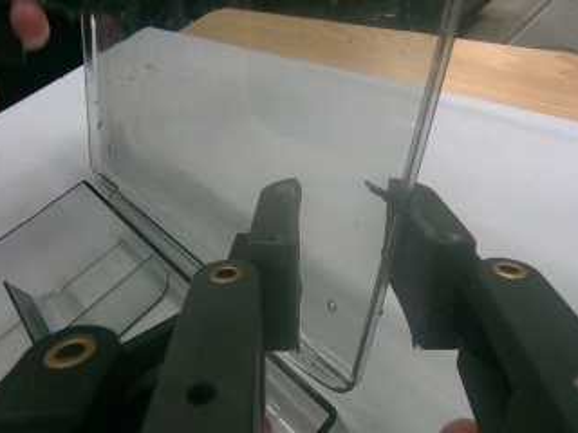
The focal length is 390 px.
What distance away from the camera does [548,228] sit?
165 mm

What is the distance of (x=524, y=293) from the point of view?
0.062 meters

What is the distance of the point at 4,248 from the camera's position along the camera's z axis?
19.9 centimetres

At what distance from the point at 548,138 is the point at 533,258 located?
0.265 feet

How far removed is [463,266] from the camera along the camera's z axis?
2.84 inches

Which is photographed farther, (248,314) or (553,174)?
(553,174)

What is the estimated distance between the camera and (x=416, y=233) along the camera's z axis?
0.078 meters

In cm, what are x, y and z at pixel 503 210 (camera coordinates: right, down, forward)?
(10.1, -0.3, 17.8)

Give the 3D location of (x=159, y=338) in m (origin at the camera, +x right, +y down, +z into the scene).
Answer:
(-0.021, 0.020, 0.067)

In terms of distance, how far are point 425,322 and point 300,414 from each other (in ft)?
0.290

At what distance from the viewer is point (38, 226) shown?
0.205 m

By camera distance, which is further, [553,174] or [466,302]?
[553,174]

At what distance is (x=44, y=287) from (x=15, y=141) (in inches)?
8.98

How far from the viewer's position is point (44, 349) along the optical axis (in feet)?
0.192

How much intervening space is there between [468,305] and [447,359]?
0.086 meters

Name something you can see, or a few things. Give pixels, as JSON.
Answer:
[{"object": "lid", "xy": [232, 127]}]

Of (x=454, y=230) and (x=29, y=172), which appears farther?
(x=29, y=172)

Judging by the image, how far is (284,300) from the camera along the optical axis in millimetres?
77
